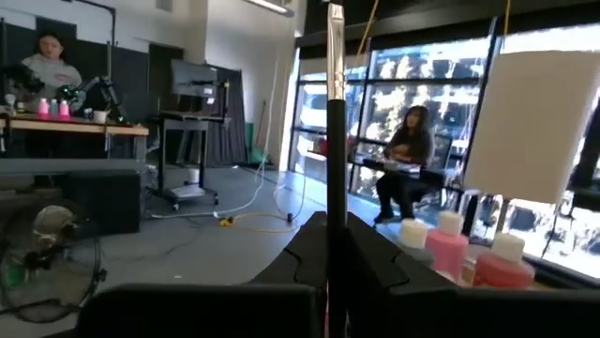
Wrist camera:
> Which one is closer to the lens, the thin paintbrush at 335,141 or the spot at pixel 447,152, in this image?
The thin paintbrush at 335,141 sits closer.
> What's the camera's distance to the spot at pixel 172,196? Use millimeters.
It's 3070 millimeters away.
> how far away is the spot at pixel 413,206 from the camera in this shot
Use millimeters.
About 3033 millimeters from the camera.
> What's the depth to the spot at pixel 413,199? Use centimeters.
290.8 centimeters, roughly.
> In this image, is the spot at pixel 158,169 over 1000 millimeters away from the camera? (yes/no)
Yes
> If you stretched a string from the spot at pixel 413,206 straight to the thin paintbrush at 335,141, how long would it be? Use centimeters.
Approximately 315.9 centimeters.
